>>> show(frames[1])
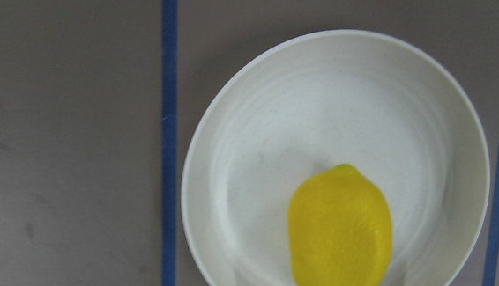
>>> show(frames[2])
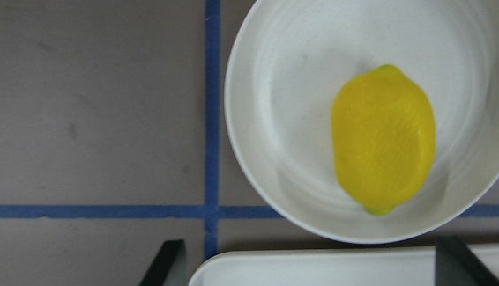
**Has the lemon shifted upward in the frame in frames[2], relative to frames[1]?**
yes

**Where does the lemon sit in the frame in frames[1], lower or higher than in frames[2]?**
lower

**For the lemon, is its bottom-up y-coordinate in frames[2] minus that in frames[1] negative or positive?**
positive

